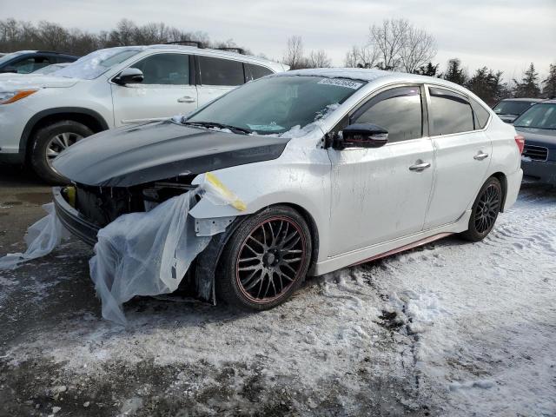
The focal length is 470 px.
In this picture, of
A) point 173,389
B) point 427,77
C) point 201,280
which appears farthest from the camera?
point 427,77

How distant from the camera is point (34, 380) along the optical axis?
2.33 metres

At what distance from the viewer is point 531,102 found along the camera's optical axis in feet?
39.7

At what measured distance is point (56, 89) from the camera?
19.3 ft

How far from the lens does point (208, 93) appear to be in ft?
22.5

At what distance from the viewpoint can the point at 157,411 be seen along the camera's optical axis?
85.8 inches

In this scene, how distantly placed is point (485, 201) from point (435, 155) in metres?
1.23

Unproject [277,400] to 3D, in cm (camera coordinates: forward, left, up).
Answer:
(231, 0, -95)

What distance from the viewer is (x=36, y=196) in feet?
18.4

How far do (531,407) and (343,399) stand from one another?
0.95m

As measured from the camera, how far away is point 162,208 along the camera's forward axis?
2727 millimetres

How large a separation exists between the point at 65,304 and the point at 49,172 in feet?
11.3

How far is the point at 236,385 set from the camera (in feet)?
7.86

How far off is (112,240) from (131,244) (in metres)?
0.14

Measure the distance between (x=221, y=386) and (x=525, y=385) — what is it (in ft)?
5.37

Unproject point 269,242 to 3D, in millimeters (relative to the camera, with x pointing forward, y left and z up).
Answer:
(3020, 53, -221)

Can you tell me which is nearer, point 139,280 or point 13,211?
point 139,280

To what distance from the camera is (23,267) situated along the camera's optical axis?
3.58 metres

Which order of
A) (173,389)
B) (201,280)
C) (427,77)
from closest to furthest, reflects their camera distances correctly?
(173,389) → (201,280) → (427,77)

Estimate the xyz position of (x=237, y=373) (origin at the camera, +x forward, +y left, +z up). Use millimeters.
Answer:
(2488, 215, -875)

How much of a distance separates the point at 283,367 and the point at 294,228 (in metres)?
0.91

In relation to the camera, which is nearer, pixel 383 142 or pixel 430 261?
pixel 383 142
